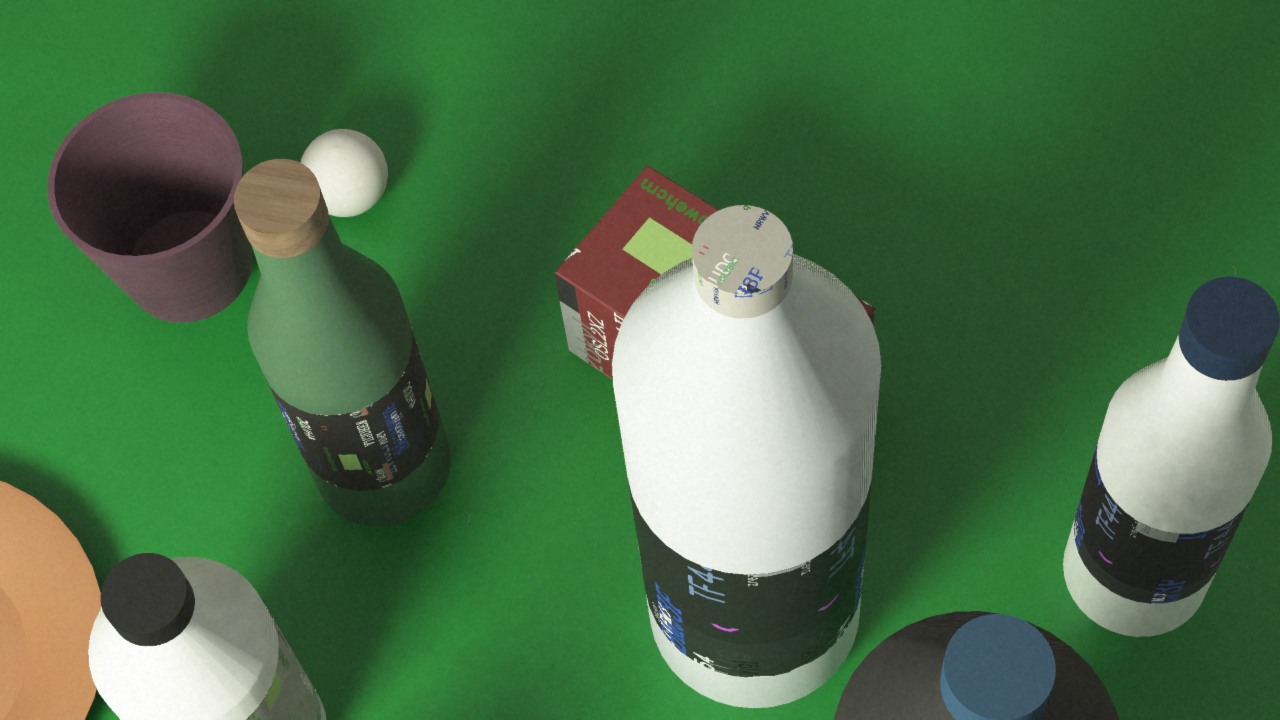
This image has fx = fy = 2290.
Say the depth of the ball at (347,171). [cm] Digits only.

102.0

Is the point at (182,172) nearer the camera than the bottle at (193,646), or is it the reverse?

bottle at (193,646)

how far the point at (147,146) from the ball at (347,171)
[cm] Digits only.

8.9

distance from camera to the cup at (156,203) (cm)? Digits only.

104.4

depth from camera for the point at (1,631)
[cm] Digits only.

96.9

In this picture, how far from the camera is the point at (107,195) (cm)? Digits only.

101.8

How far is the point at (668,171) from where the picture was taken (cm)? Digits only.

105.4

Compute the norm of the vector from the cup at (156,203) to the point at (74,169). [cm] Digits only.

5.9

